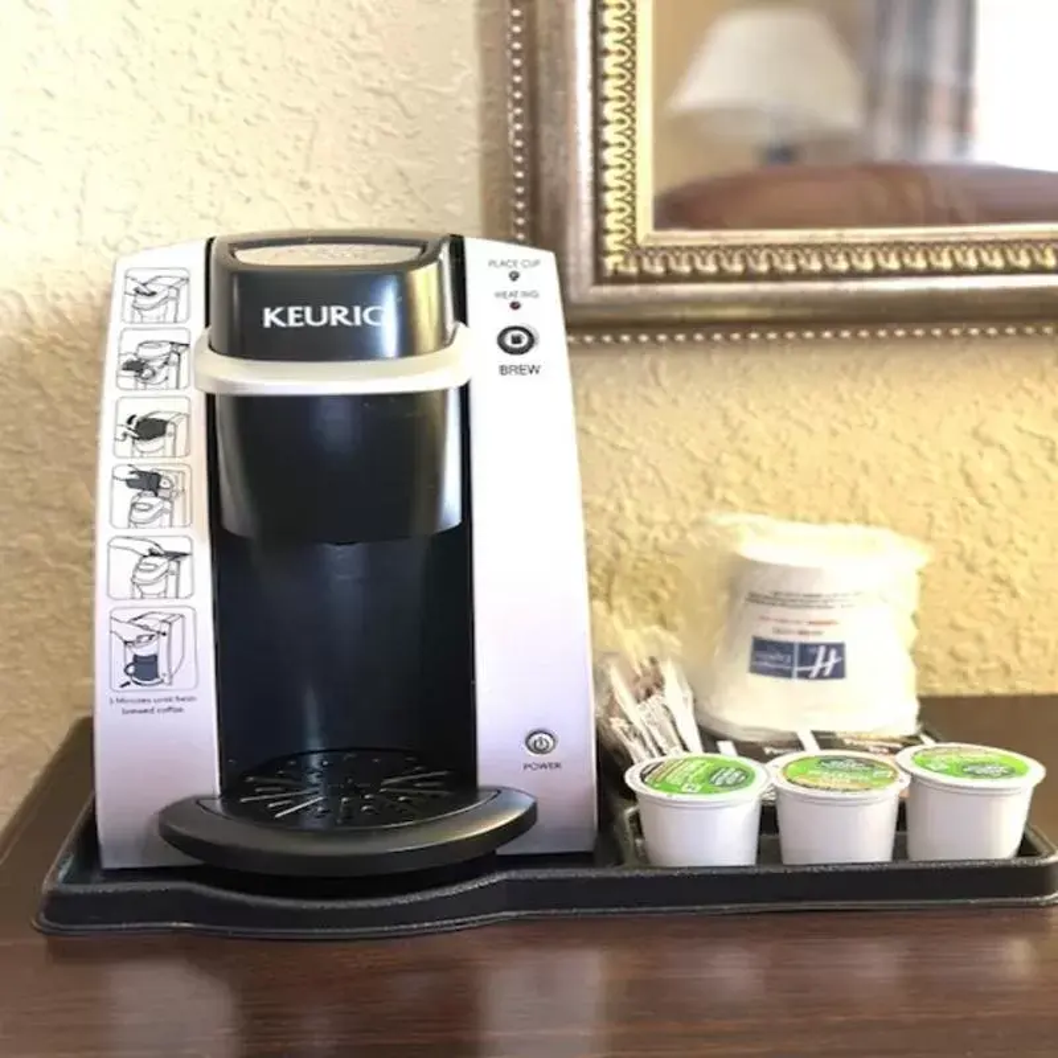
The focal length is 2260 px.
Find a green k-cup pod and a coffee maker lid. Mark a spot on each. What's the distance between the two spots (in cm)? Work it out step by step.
Green k-cup pod: pixel (971, 766), depth ≈ 84.8 cm
Coffee maker lid: pixel (329, 296), depth ≈ 80.5 cm
Offset across the image ≈ 29.2 cm
Depth offset = 84.8 - 80.5 = 4.3 cm
Total distance = sqrt(offset across the image^2 + depth offset^2) = sqrt(29.2^2 + 4.3^2) = 29.5 cm
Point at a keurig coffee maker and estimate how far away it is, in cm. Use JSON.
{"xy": [343, 560], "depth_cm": 87.5}
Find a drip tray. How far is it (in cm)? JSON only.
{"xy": [347, 817], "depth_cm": 83.4}
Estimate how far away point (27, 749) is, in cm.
109.9
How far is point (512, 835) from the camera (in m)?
0.834
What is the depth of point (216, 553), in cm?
85.8
